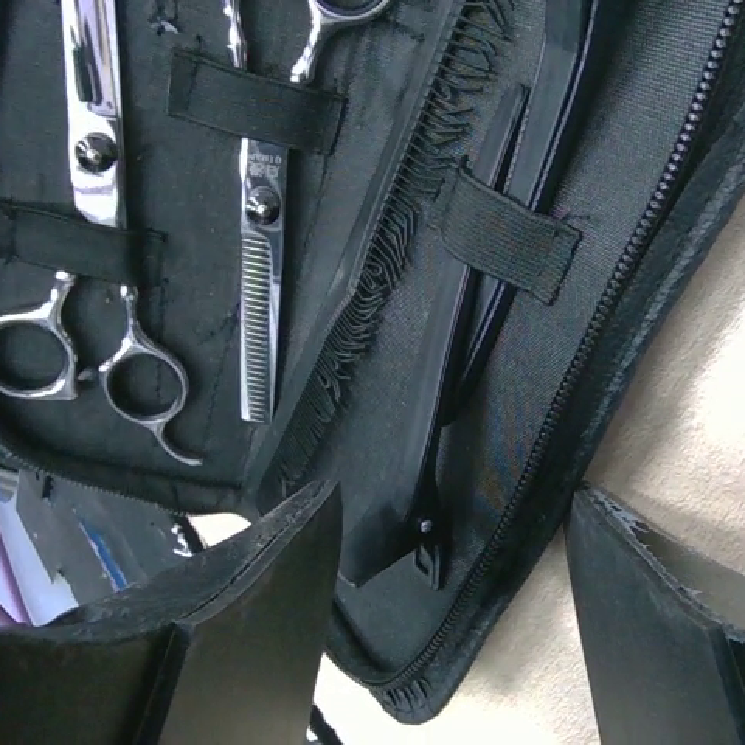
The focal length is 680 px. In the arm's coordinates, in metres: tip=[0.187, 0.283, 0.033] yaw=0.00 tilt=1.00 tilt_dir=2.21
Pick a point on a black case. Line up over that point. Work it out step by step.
Black case: at (717, 61)
Spot straight below the gripper: (481, 492)
Gap right in the picture ≈ 0.053 m
Gap up in the picture ≈ 0.082 m
Picture right, in the arm's axes = (cos(yaw), sin(yaw)) = (cos(0.00), sin(0.00)) = (1.000, 0.000)
Picture up, in the arm's axes = (-sin(yaw), cos(yaw)) = (0.000, 1.000)
Move = gap right · picture right + gap up · picture up = 0.053 · (1.000, 0.000) + 0.082 · (0.000, 1.000) = (0.053, 0.082) m
New position = tip + move = (0.187, 0.283) + (0.053, 0.082) = (0.240, 0.365) m
Distance to move = √(0.053² + 0.082²) = 0.098 m
Already lined up (within 0.02 m)? 0.098 ≥ 0.02, so no
